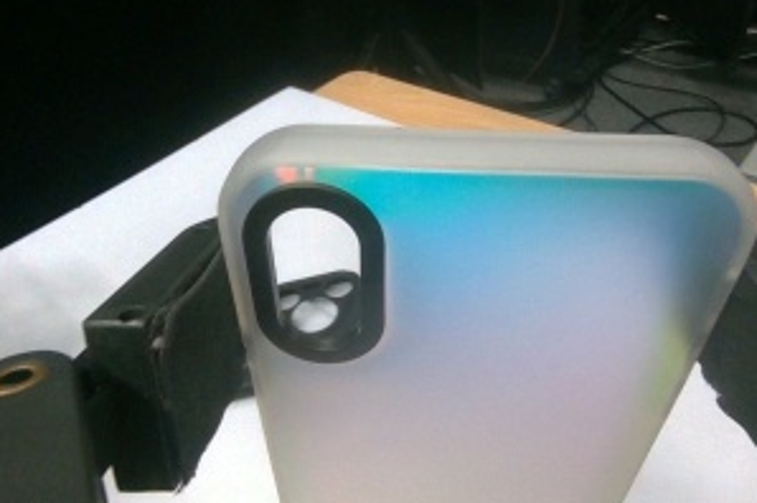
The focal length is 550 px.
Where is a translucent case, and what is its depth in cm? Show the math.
Pixel: (483, 356)
Opposite edges: (240, 322), (712, 322)
Span in pixels = 712 - 240 = 472 px
Physical span ≈ 6.3 cm
Depth = focal length × physical span / span in pixels = 550 × 6.3 / 472 = 7.3 cm
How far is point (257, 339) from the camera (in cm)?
7.6
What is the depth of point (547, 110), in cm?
171.3
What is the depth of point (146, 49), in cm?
108.2
